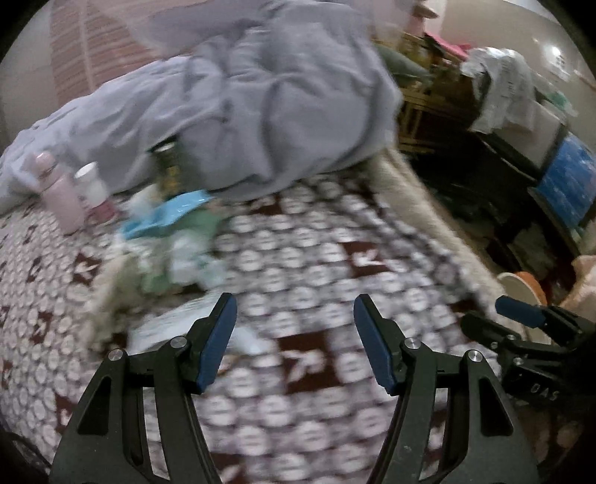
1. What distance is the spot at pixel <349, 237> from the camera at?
11.4 in
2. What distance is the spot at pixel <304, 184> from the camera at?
13.2 in
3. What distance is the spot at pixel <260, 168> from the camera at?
11.7 in
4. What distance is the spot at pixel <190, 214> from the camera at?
9.6 in
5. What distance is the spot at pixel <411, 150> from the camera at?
41.9 in
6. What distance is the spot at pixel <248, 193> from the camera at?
12.5 in
